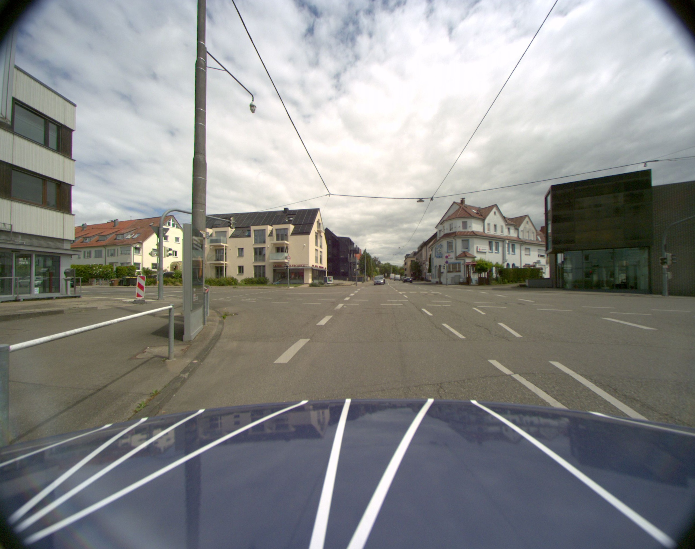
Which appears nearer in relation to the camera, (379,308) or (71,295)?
(379,308)

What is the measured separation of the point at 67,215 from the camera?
42.7 feet

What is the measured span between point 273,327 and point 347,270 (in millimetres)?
45718

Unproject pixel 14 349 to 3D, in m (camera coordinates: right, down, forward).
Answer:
(-6.80, 1.46, 4.95)

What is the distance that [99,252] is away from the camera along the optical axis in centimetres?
4863

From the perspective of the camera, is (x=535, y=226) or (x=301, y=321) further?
(x=535, y=226)

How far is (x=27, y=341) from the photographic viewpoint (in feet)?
18.0

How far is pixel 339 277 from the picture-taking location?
52.4 m

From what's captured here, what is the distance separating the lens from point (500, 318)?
26.9 feet

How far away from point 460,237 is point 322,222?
74.3 ft

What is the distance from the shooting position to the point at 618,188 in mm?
20431

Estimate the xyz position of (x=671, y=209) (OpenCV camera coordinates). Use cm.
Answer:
(2540, -532, 1923)

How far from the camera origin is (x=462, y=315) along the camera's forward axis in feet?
29.8

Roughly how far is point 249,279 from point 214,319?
28.9 m

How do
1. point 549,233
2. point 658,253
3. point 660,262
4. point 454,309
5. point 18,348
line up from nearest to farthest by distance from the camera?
point 18,348, point 454,309, point 660,262, point 658,253, point 549,233

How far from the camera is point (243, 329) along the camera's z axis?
24.7 feet

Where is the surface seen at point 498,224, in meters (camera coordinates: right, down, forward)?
(24.28, -8.56, 39.56)

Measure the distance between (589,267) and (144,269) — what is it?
268 ft

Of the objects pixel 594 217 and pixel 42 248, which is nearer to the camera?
pixel 42 248

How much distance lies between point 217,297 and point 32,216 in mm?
8911

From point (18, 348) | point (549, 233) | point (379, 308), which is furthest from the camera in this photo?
point (549, 233)

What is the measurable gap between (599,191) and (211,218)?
3152 centimetres

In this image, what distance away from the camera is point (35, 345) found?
17.2ft
